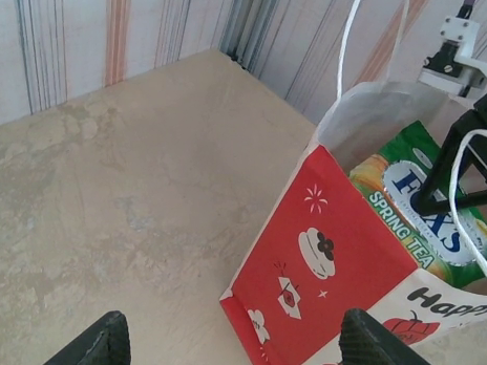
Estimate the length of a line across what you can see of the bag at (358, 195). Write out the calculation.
Real span ≈ 18.4 cm
Opposite edges: (326, 113), (418, 342)
Span in the image = √((418 − 326)² + (342 − 113)²) = 247 px
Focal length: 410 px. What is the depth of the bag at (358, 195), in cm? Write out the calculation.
Depth = focal length × real span ÷ span in the image = 410 × 18.4 ÷ 247 = 30.5 cm
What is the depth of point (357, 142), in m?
0.398
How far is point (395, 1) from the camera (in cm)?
61.8
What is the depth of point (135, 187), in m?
0.542
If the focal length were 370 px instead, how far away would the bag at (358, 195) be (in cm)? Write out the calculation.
Depth = focal length × real span ÷ span in the image = 370 × 18.4 ÷ 247 = 27.6 cm
